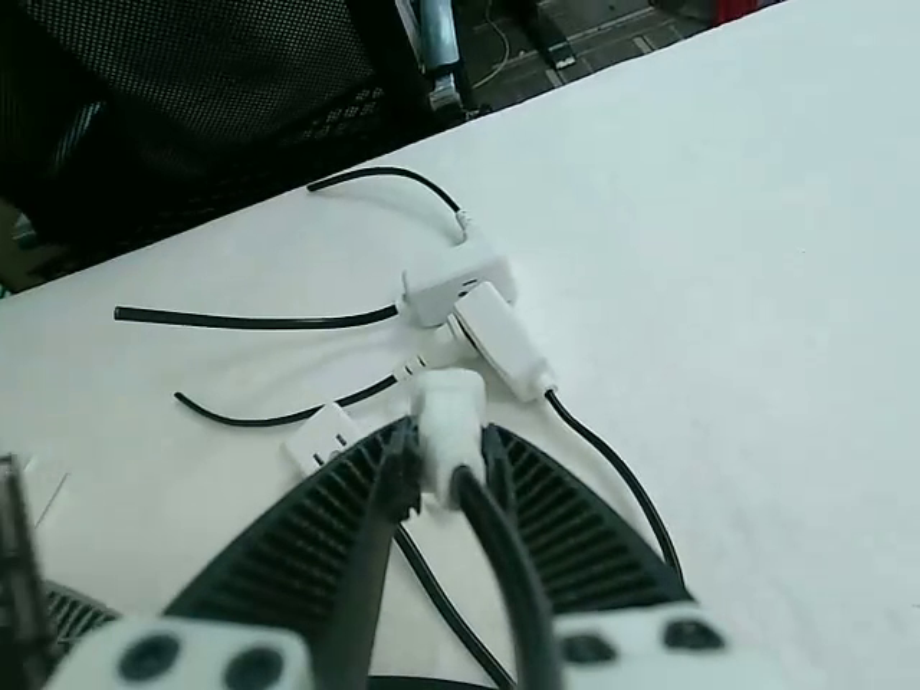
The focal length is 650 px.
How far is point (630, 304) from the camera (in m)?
0.304
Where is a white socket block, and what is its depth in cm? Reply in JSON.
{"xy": [321, 433], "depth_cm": 27.5}
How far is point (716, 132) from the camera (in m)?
0.359
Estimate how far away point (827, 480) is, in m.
0.235
